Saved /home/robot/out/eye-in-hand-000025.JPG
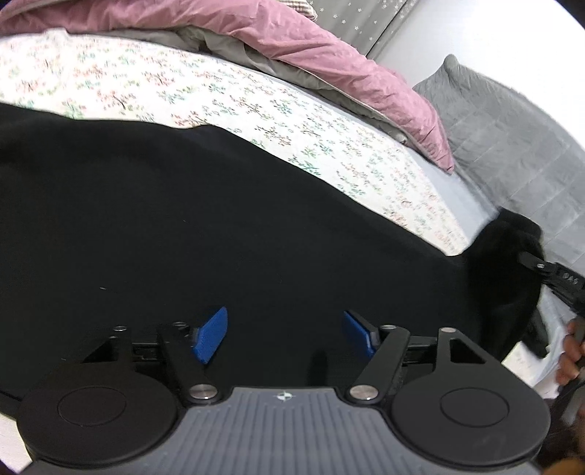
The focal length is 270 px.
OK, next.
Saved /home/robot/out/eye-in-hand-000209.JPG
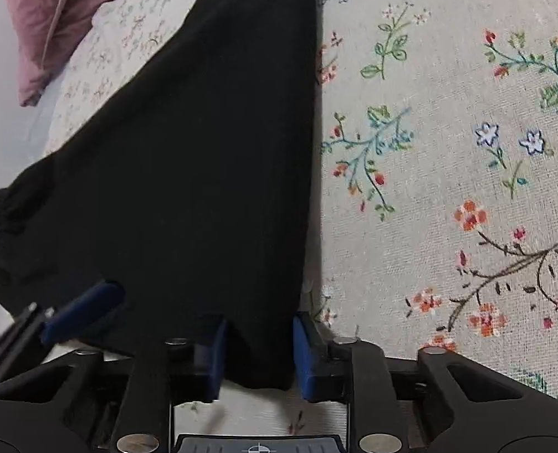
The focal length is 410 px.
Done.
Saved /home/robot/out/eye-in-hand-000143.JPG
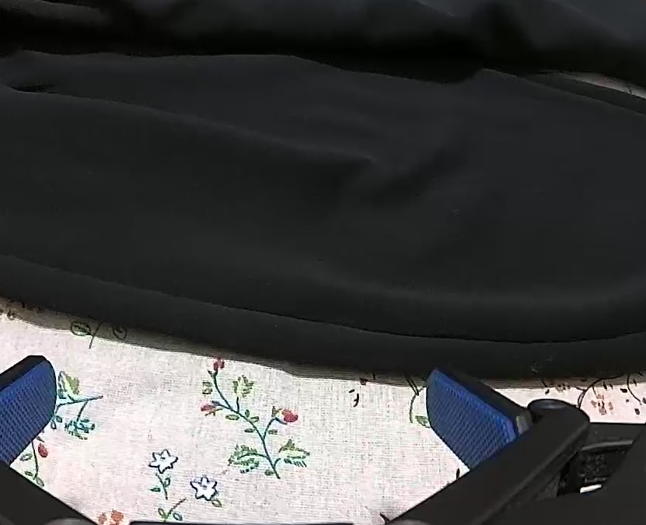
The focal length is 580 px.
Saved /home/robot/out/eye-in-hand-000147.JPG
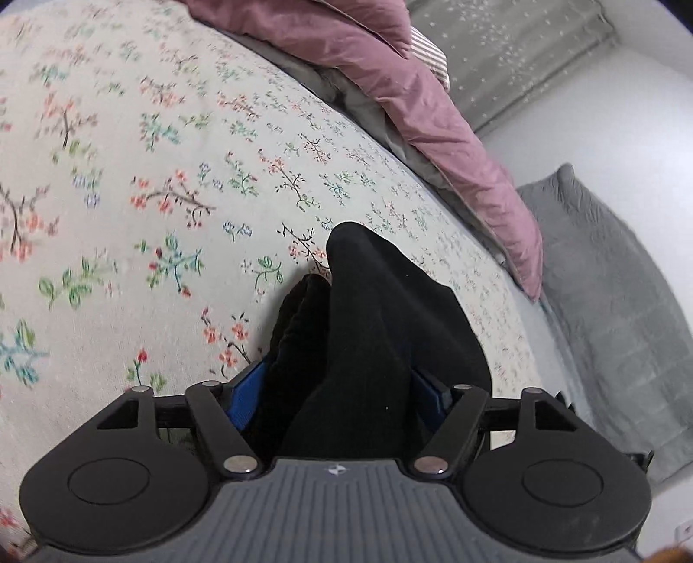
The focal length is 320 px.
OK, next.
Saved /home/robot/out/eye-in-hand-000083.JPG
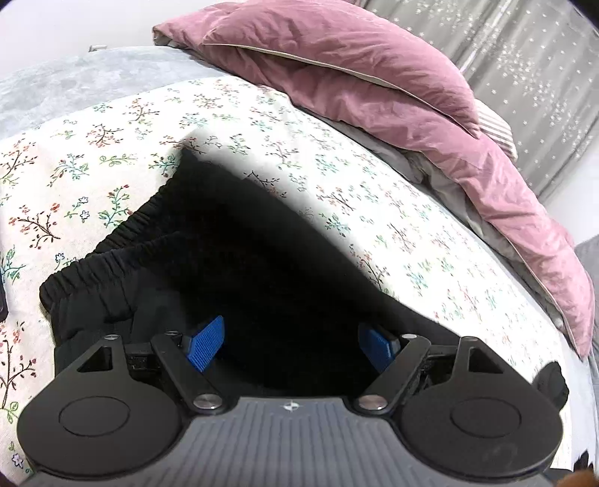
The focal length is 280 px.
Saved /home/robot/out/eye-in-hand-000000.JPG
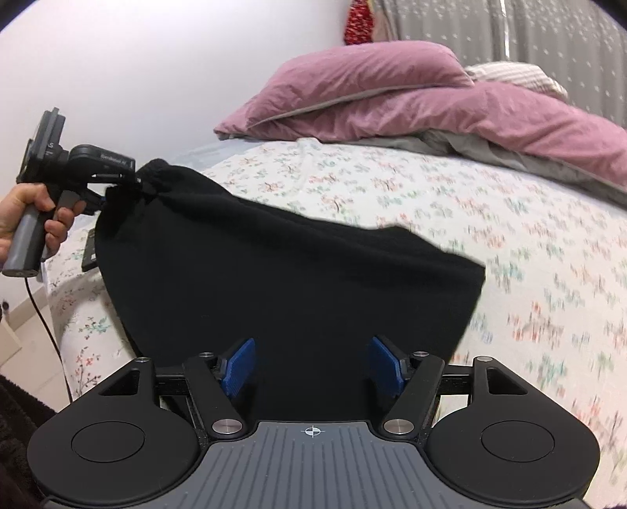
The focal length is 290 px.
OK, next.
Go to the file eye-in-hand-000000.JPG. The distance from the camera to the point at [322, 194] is 43.4 centimeters.
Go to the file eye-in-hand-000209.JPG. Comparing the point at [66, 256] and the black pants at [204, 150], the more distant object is the point at [66, 256].
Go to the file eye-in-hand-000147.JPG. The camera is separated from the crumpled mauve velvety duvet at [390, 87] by 50.9 centimeters.
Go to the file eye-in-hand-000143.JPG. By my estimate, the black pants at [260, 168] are 24.5 centimeters from the camera.
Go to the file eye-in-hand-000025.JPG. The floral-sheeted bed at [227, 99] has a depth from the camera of 33.7 centimeters.
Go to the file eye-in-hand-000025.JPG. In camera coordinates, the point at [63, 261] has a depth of 10.8 centimeters.
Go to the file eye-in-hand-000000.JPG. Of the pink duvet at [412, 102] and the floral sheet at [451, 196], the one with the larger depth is the pink duvet.
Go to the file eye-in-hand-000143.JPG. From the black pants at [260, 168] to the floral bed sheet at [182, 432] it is 11.7 centimeters.
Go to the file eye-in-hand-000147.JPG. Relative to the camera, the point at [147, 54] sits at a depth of 21.1 centimeters.
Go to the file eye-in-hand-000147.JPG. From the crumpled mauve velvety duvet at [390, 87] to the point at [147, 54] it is 44.3 centimeters.
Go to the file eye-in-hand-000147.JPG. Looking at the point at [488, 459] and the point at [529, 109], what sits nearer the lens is the point at [488, 459].
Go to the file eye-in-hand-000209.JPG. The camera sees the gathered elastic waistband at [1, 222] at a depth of 36.3 centimeters.
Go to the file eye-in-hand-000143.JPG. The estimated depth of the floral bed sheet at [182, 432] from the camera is 18.4 centimeters.
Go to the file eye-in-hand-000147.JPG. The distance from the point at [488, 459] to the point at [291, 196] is 23.5 centimeters.
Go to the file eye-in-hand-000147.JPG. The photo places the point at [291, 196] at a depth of 25.0 centimeters.
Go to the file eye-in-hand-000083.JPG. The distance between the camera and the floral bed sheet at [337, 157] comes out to 41.3 centimeters.
